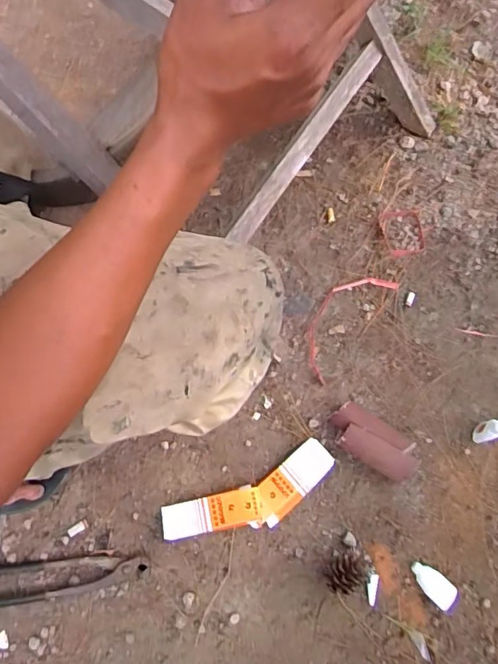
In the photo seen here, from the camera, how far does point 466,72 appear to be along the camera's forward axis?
91.5 centimetres

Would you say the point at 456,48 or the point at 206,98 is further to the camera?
the point at 456,48

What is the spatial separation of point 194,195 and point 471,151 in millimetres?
717

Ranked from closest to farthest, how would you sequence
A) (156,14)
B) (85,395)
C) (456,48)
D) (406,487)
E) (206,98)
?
(206,98)
(85,395)
(156,14)
(406,487)
(456,48)

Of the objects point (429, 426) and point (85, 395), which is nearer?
point (85, 395)

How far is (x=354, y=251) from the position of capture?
79.6 centimetres

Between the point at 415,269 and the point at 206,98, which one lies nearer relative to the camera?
the point at 206,98

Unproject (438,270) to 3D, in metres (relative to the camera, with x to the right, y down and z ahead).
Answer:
(0.296, -0.095, 0.791)

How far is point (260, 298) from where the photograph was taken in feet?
1.712

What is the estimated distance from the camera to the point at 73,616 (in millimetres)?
619

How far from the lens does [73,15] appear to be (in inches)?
36.80

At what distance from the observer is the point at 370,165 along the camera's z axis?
33.52 inches

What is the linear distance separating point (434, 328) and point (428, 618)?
0.387 meters

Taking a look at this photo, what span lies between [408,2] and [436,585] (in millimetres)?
1004

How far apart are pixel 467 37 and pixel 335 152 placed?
1.218 feet

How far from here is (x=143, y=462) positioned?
68.0 centimetres

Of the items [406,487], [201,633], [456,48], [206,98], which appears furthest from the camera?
[456,48]

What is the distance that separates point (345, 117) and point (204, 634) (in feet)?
2.686

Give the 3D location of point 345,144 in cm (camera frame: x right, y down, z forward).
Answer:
(16.5, -32.0, 86.5)

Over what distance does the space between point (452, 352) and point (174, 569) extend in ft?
1.598

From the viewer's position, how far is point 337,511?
66.9cm

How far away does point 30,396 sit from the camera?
0.951 ft

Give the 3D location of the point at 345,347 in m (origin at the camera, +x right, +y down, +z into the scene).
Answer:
(0.140, 0.023, 0.741)
